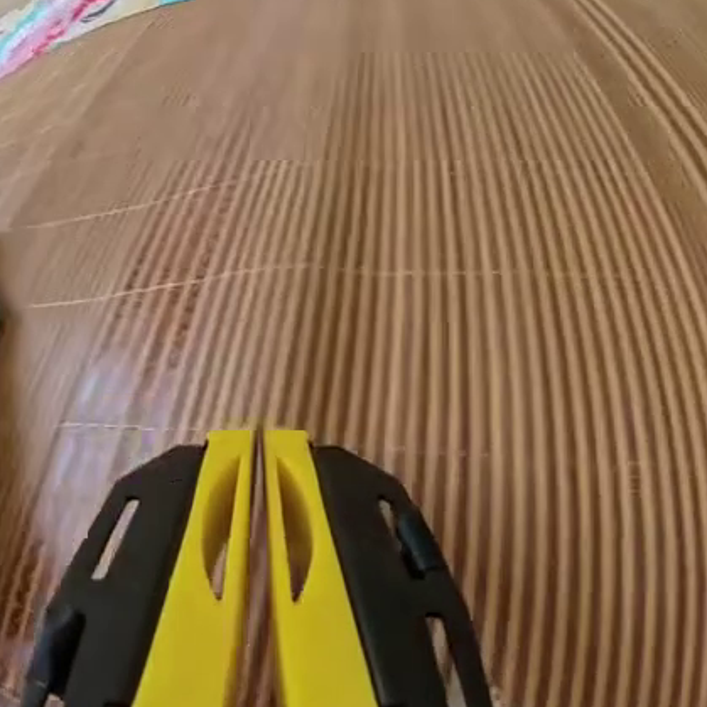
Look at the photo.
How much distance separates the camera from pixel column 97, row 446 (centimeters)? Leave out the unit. 19
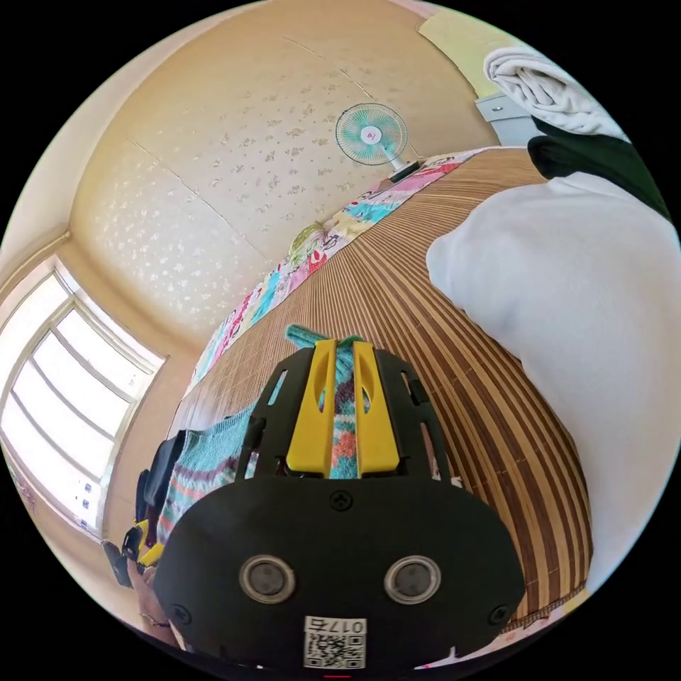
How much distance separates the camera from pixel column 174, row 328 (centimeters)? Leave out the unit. 170
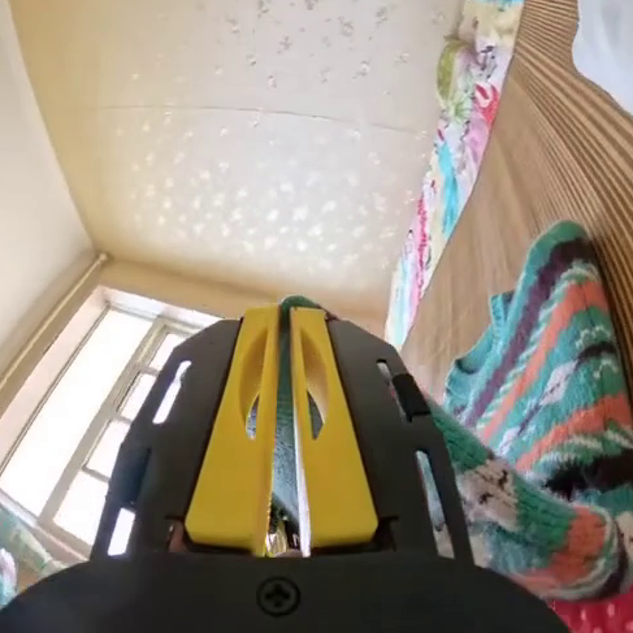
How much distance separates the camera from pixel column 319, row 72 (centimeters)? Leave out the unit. 149
